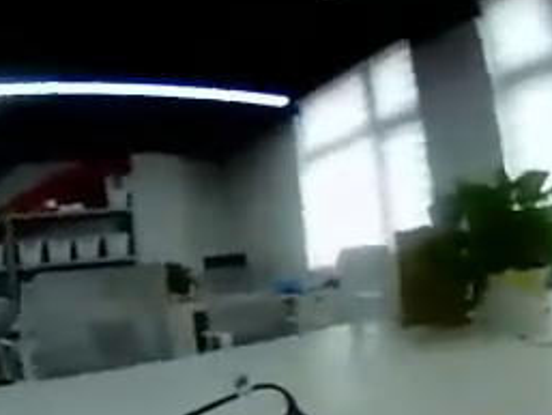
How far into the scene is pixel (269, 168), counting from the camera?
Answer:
Pixel (269, 168) sits about 5322 mm away.
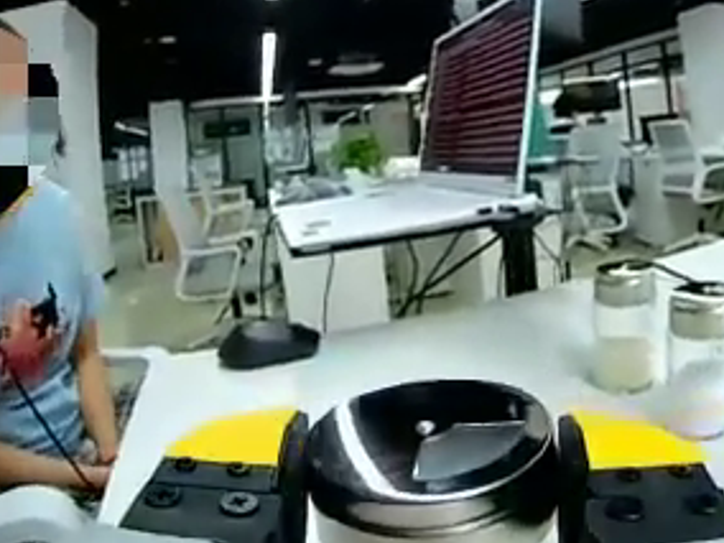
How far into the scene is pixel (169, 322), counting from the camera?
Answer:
Pixel (169, 322) sits about 3160 mm away.
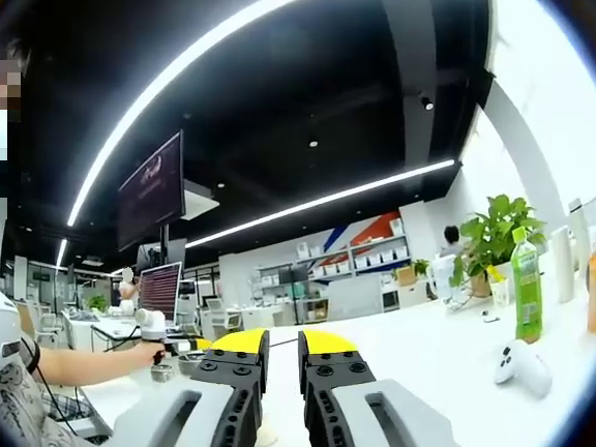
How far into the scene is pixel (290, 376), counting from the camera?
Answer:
Pixel (290, 376) sits about 421 mm away.
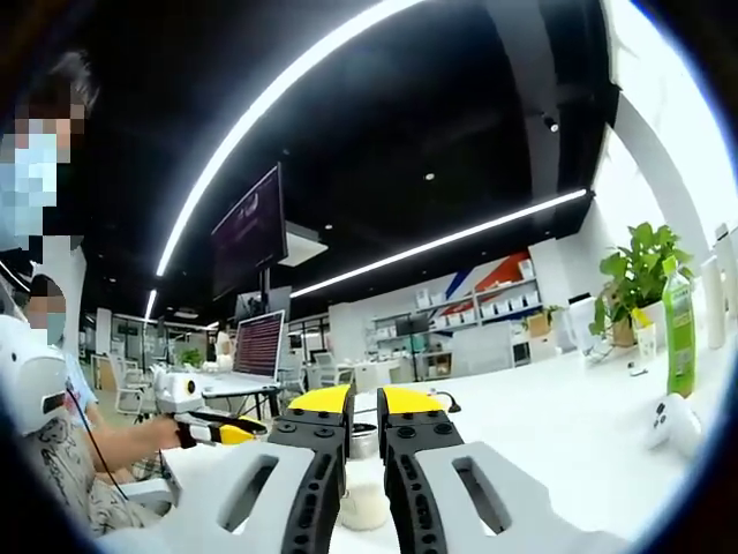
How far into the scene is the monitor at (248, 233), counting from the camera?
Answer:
The monitor at (248, 233) sits about 805 mm away.
